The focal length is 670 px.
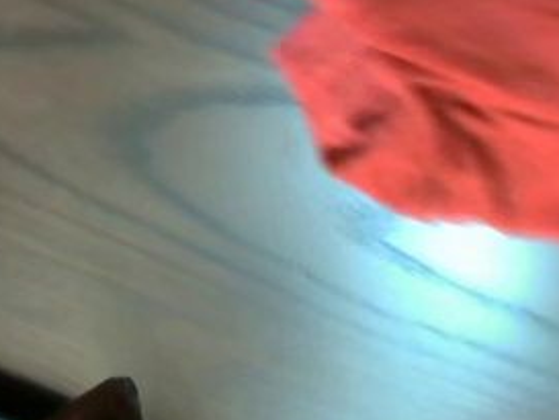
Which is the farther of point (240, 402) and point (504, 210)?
point (240, 402)

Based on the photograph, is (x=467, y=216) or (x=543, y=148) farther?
(x=467, y=216)

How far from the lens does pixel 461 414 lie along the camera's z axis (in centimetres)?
25.1

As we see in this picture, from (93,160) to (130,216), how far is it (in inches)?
1.00

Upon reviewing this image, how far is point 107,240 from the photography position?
29.0 centimetres

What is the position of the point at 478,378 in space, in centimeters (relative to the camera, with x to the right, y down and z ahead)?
(7.3, 6.2, 23.9)

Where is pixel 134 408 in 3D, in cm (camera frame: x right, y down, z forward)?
(-2.0, 2.8, 9.9)

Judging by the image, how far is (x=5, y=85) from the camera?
0.893 feet

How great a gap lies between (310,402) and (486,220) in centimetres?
12.3

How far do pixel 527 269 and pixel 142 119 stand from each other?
14.5 centimetres

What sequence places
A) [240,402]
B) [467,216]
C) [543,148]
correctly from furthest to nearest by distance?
[240,402] → [467,216] → [543,148]

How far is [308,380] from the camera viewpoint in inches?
10.94

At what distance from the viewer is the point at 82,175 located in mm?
277

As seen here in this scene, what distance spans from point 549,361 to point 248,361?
4.94 inches

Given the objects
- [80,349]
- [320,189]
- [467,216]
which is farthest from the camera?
[80,349]

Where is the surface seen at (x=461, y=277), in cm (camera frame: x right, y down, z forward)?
(6.2, 2.3, 22.1)

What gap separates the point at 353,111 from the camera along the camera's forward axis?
0.207 m

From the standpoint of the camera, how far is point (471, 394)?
244 mm

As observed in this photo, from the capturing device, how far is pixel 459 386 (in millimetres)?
245

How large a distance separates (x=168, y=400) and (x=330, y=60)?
19.2cm

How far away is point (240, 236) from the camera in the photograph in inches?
10.10

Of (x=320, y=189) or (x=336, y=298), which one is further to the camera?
(x=336, y=298)

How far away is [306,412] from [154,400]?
0.262ft
